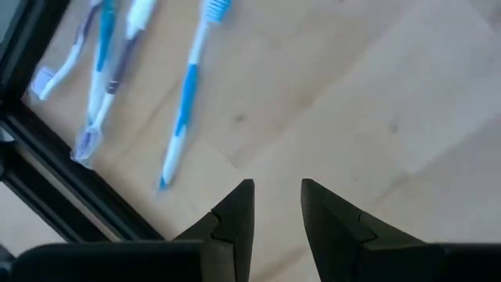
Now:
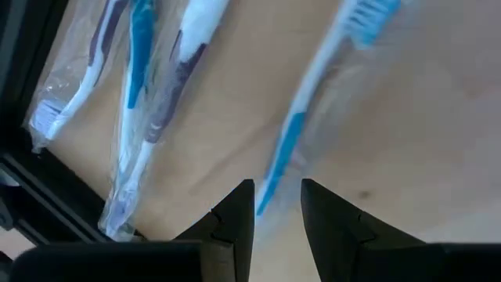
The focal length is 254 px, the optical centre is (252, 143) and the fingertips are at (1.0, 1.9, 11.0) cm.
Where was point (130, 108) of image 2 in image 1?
[98, 71]
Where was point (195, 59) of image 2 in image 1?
[136, 37]
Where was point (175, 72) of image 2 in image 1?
[124, 44]
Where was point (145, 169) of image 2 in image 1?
[106, 115]
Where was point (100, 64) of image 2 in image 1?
[81, 43]
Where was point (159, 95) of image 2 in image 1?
[115, 59]
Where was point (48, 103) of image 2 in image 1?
[45, 71]
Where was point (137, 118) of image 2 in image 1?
[102, 78]
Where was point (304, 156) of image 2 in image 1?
[201, 99]
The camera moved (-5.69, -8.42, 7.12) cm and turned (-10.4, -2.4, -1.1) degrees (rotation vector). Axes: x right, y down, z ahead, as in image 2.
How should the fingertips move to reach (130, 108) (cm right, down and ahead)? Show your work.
Same point in image 1: (98, 71)
Lens distortion: small
Corrected for the turn = (98, 71) rotated by (10.4, 2.4, 1.1) degrees = (104, 17)
Shift in y = 17 - 108 = -91 px
Pixels from centre = 17 - 143 = -126 px
Depth = (focal length * move down - pixels from centre * move ahead) / shift = (254 * (-8.42) - (-126) * 7.12) / (-91) = (-2138.68 - (-897.12)) / (-91) = -1241.56 / (-91) = 13.6 cm
Right of the camera = (x - centre x) * depth / focal length = (130 - 252) * 13.6 / 254 = -6.5 cm
Down from the camera = (y - centre y) * depth / focal length = (108 - 143) * 13.6 / 254 = -1.9 cm
From the fingertips = (right, down, depth) - fingertips = (-6.5, -1.9, 13.6) - (1.0, 1.9, 11.0) = (-7.5, -3.8, 2.6) cm
Between the fingers? no
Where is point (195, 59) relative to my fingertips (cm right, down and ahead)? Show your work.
Same point in image 1: (136, 37)
Lens distortion: small
Corrected for the turn = (136, 37) rotated by (10.4, 2.4, 1.1) degrees = (140, -22)
Shift in y = -22 - 59 = -81 px
Pixels from centre = -22 - 143 = -165 px
Depth = (focal length * move down - pixels from centre * move ahead) / shift = (254 * (-8.42) - (-165) * 7.12) / (-81) = (-2138.68 - (-1174.8)) / (-81) = -963.88 / (-81) = 11.9 cm
Right of the camera = (x - centre x) * depth / focal length = (195 - 252) * 11.9 / 254 = -2.7 cm
Down from the camera = (y - centre y) * depth / focal length = (59 - 143) * 11.9 / 254 = -3.9 cm
From the fingertips = (right, down, depth) - fingertips = (-2.7, -3.9, 11.9) - (1.0, 1.9, 11.0) = (-3.7, -5.8, 0.9) cm
Between the fingers? no
